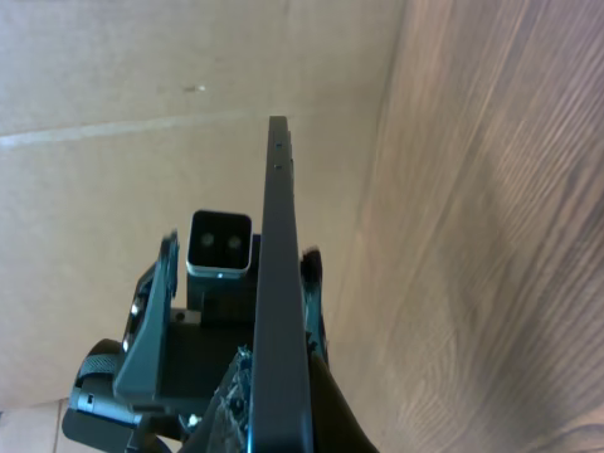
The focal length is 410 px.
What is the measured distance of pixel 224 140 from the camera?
1.627ft

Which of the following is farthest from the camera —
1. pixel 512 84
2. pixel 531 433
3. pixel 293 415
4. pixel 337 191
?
pixel 337 191

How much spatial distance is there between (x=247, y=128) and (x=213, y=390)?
1.157ft

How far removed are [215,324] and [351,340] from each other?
2.125 ft

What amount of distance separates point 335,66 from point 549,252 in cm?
29.2

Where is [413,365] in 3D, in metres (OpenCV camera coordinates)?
(0.156, 0.195, 0.577)

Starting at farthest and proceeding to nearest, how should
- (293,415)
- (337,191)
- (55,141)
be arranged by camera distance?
(337,191) > (55,141) > (293,415)

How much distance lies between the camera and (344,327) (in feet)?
2.856

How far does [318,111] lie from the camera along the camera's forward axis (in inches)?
19.72

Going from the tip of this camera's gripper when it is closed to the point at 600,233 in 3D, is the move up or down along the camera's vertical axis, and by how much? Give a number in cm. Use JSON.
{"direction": "up", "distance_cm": 3.0}

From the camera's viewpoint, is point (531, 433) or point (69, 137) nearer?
point (531, 433)

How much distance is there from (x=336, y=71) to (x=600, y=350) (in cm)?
36.1

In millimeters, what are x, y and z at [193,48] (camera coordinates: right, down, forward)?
(-109, -179, 406)

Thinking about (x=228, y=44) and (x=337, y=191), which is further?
(x=337, y=191)

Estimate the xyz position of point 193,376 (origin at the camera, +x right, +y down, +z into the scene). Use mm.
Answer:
(-56, 77, 207)

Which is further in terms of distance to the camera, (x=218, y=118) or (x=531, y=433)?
(x=218, y=118)

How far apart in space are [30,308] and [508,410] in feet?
2.209

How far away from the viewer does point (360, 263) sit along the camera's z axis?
2.311 feet

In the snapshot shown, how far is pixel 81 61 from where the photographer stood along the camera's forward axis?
0.387m

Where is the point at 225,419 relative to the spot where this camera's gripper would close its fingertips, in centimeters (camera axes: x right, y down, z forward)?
(-0.9, -0.4, -3.2)

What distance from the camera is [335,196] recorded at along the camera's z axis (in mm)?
624

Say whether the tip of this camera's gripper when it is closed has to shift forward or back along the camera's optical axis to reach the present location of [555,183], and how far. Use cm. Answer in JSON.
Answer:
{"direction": "forward", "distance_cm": 19.9}

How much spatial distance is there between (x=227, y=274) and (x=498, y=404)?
12.62 inches

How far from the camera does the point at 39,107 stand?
409 mm

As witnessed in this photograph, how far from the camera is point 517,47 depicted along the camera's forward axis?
0.303 meters

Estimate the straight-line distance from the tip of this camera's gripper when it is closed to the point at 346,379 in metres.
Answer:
0.896

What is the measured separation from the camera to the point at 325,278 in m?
0.785
